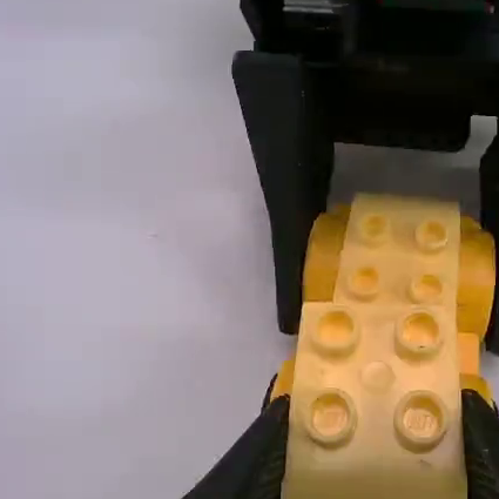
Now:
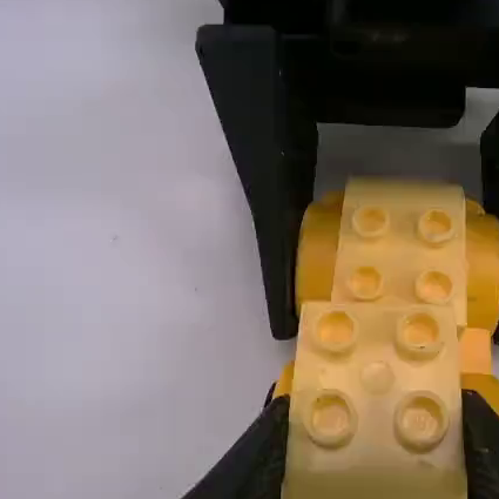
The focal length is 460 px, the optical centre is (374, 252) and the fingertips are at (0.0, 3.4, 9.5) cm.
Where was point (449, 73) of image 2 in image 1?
[448, 101]
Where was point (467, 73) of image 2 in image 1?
[464, 101]
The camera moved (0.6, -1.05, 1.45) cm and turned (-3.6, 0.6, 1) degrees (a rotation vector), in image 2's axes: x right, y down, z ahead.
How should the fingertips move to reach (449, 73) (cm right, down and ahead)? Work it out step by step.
Same point in image 1: (448, 101)
Lens distortion: small
Without the rotation = (448, 101) rotated by (3.6, -0.6, -1) degrees = (442, 67)
Disparity in x = 442 − 449 = -7 px, too small to triangulate
Depth ≈ 12.7 cm
Right of the camera = (x − centre x) × depth / focal length = (449 − 374) × 12.7 / 460 = 2.1 cm
Down from the camera = (y − centre y) × depth / focal length = (73 − 252) × 12.7 / 460 = -4.9 cm
From the fingertips = (right, down, depth) − fingertips = (2.1, -4.9, 12.7) − (0.0, 3.4, 9.5) = (2.1, -8.3, 3.2) cm
Between the fingers? no
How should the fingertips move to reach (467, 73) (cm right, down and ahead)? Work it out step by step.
Same point in image 1: (464, 101)
Lens distortion: small
Without the rotation = (464, 101) rotated by (3.6, -0.6, -1) degrees = (458, 67)
Disparity in x = 458 − 467 = -9 px, too small to triangulate
Depth ≈ 12.5 cm
Right of the camera = (x − centre x) × depth / focal length = (467 − 374) × 12.5 / 460 = 2.5 cm
Down from the camera = (y − centre y) × depth / focal length = (73 − 252) × 12.5 / 460 = -4.9 cm
From the fingertips = (right, down, depth) − fingertips = (2.5, -4.9, 12.5) − (0.0, 3.4, 9.5) = (2.5, -8.3, 3.0) cm
Between the fingers? no
